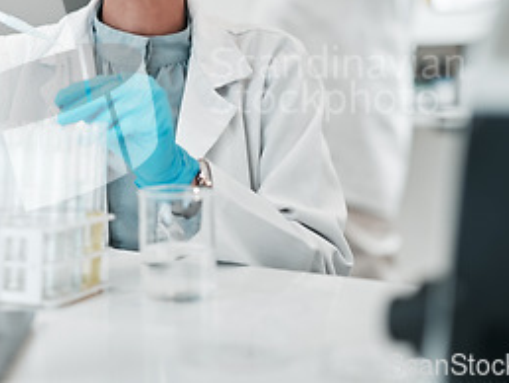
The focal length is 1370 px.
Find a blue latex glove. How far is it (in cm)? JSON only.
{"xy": [131, 125], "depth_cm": 141.1}
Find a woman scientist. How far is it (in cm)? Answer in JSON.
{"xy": [152, 46], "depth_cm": 170.2}
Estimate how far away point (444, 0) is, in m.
2.37
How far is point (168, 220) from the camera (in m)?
1.27
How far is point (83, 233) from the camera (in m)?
1.26
